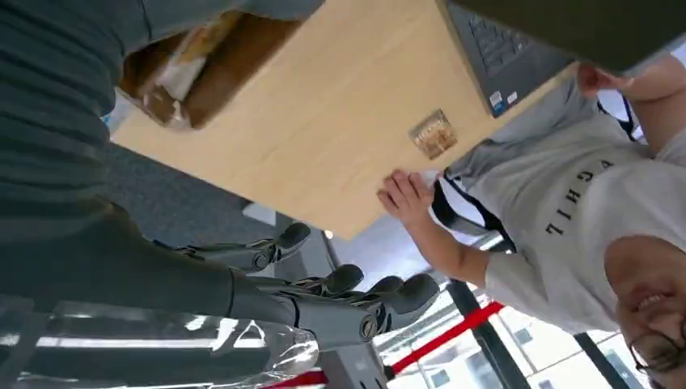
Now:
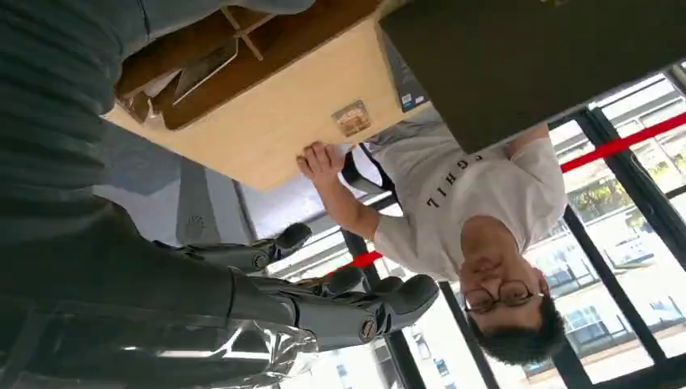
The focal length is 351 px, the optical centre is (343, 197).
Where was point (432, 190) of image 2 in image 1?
[550, 214]
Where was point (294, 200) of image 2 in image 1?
[390, 261]
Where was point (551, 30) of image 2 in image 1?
out of view
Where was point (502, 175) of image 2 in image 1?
[648, 178]
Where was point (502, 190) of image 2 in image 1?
[654, 197]
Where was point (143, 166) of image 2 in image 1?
[242, 240]
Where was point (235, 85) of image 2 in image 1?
[263, 54]
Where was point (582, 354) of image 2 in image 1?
out of view
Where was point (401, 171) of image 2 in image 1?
[505, 199]
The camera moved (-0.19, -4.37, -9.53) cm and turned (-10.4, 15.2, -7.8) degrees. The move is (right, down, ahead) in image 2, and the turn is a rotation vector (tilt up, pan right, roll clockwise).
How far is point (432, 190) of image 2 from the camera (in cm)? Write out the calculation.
Match in image 1: (550, 214)
Lens distortion: small
Corrected for the turn = (550, 214) rotated by (10.4, -15.2, 7.8) degrees = (440, 171)
Shift in y = 171 - 190 = -19 px
Pixels from centre = 171 - 197 = -26 px
Depth = (focal length × move down - pixels from centre × move ahead) / shift = (351 × (-4.37) - (-26) × (-9.53)) / (-19) = (-1533.87 - 247.78) / (-19) = -1781.65 / (-19) = 93.8 cm
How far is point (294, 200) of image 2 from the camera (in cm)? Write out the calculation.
Match in image 1: (390, 261)
Lens distortion: small
Corrected for the turn = (390, 261) rotated by (10.4, -15.2, 7.8) degrees = (292, 196)
Shift in y = 196 - 200 = -4 px, too small to triangulate
Estimated depth ≈ 303.2 cm
